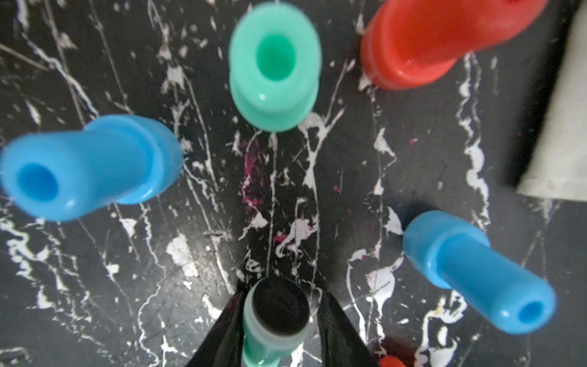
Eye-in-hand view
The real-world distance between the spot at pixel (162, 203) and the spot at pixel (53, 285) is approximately 2.5 inches.
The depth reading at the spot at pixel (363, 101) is 3.0 inches.
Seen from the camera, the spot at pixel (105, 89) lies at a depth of 2.8 inches.
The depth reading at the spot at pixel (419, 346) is 4.3 inches.
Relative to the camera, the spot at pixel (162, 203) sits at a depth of 3.2 inches.
